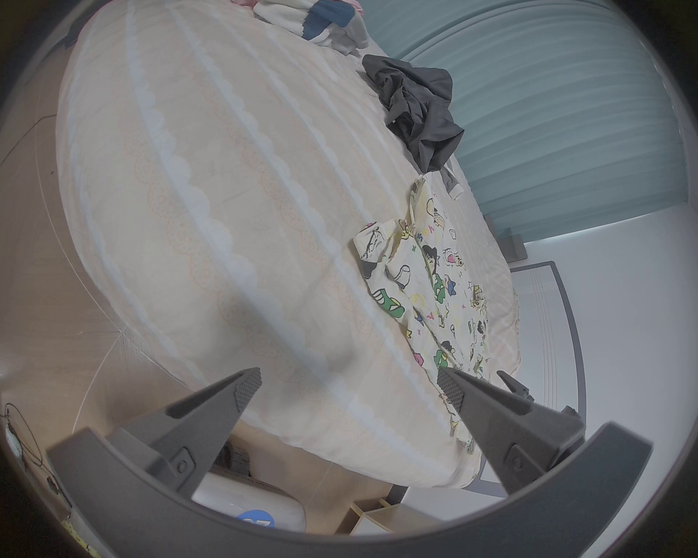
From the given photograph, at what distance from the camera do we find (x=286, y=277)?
0.135 metres

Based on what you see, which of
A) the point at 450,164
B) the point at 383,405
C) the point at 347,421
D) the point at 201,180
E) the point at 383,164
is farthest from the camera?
the point at 450,164

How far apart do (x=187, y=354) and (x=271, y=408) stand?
0.239 feet

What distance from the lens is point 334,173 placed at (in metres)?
0.189

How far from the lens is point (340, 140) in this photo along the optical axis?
20.8 cm

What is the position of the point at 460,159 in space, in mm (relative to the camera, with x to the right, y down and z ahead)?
(845, -903, 1145)

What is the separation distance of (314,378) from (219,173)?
0.171m

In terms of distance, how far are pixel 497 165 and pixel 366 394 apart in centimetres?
167.9

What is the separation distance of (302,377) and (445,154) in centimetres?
45.7

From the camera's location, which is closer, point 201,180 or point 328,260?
point 201,180

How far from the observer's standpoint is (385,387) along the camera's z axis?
0.186 metres

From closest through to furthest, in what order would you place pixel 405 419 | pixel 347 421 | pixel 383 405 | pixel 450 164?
1. pixel 347 421
2. pixel 383 405
3. pixel 405 419
4. pixel 450 164

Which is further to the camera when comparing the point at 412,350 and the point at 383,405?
the point at 412,350

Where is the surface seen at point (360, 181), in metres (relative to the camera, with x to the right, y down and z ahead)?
(0.015, -0.120, 0.217)

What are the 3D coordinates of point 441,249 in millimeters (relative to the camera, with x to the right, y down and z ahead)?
(179, -57, 335)

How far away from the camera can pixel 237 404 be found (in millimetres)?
69

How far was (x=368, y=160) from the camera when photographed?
24.1 centimetres

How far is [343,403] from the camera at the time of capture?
151mm

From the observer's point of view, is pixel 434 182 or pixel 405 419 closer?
pixel 405 419

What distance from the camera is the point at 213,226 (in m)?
0.105

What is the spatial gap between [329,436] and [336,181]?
0.840 ft

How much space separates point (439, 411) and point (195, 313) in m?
0.362

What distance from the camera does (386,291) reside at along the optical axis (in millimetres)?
196
